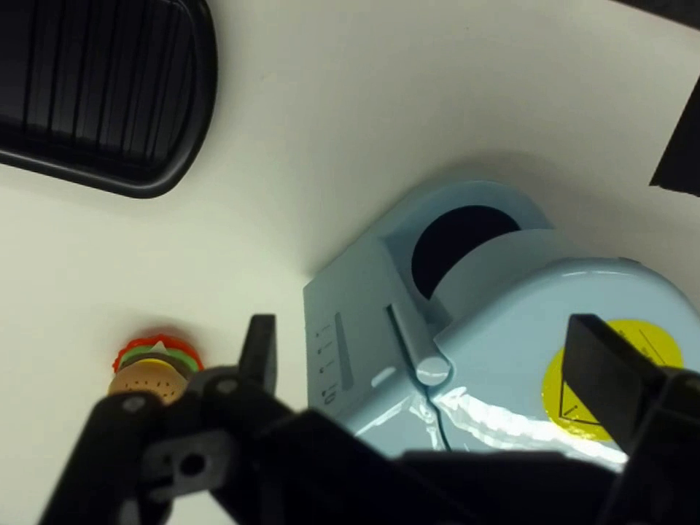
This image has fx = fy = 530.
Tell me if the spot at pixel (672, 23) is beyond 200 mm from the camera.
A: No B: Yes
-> B
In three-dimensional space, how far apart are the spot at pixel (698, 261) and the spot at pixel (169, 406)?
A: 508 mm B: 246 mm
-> A
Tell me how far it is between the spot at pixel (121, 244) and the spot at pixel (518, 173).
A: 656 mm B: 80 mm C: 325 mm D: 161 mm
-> C
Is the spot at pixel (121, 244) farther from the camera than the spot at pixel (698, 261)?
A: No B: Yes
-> A
